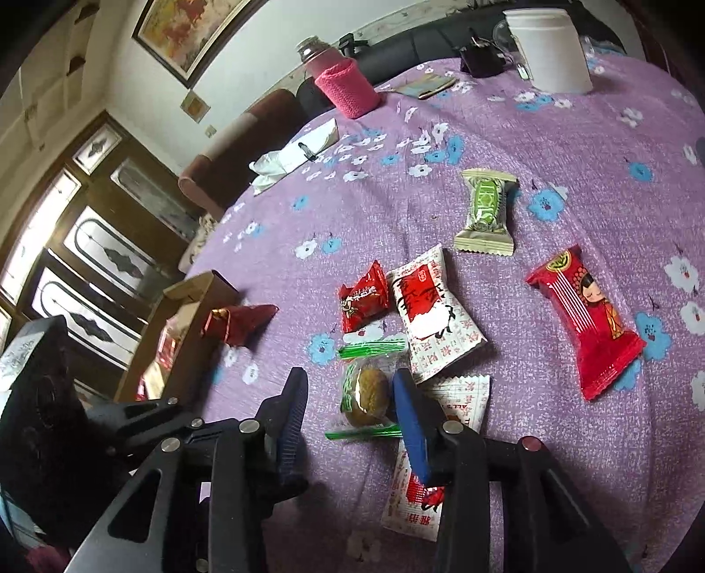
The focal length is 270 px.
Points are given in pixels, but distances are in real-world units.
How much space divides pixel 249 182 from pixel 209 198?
25.5 cm

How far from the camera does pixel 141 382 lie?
0.274 metres

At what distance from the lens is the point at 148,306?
2.431 metres

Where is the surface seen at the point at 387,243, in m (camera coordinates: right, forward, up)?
(0.027, 0.179, 0.042)

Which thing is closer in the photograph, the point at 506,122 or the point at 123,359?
the point at 506,122

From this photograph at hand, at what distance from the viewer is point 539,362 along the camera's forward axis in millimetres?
91

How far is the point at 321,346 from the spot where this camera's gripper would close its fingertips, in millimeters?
45

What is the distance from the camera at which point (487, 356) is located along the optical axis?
10.8 cm

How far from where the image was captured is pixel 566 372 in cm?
8.3

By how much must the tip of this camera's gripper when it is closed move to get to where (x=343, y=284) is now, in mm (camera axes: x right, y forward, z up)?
(-4, 41, 49)

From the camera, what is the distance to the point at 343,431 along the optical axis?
0.417 feet

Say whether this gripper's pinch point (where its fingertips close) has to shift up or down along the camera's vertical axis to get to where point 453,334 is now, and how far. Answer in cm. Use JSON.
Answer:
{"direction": "up", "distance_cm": 2.3}

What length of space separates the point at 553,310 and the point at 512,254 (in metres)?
0.040

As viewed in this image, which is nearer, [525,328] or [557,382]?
[557,382]

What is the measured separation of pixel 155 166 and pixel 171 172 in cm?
22.9

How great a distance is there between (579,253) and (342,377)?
0.457 feet

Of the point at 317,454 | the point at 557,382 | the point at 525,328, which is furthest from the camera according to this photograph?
the point at 317,454

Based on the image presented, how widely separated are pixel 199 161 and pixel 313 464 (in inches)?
57.48

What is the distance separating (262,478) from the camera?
0.210 ft

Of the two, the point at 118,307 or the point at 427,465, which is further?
the point at 118,307

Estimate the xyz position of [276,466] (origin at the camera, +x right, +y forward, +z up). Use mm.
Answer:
(-21, 66, -47)

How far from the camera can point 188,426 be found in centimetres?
12.3

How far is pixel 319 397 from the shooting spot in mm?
150

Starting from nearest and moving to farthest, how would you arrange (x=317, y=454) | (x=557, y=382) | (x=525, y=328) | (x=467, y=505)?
(x=467, y=505) → (x=557, y=382) → (x=525, y=328) → (x=317, y=454)

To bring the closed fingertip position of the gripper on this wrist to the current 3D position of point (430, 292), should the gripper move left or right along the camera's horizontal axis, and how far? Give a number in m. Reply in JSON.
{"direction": "right", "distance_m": 0.038}

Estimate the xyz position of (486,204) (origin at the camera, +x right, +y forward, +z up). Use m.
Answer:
(0.076, 0.128, 0.055)

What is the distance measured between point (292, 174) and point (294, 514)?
1.449 ft
